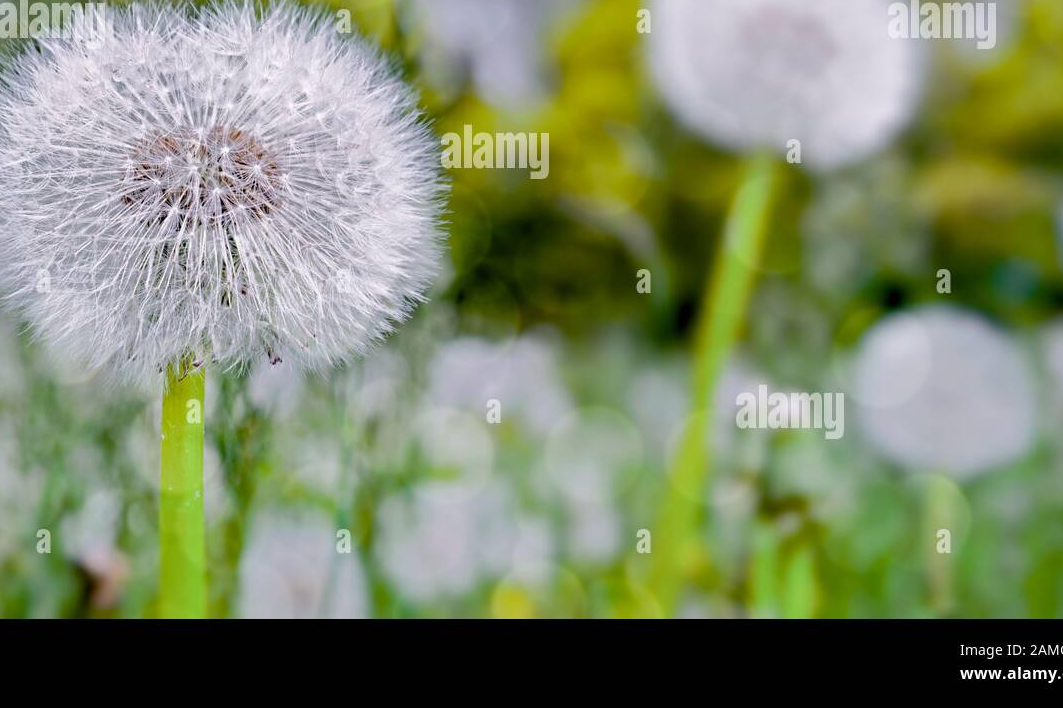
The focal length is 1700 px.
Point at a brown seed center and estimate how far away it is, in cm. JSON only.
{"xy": [203, 176], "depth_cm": 18.5}
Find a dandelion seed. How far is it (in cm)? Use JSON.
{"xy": [200, 188], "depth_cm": 18.5}
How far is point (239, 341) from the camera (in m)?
0.18
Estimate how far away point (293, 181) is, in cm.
18.8
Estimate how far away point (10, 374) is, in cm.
24.7
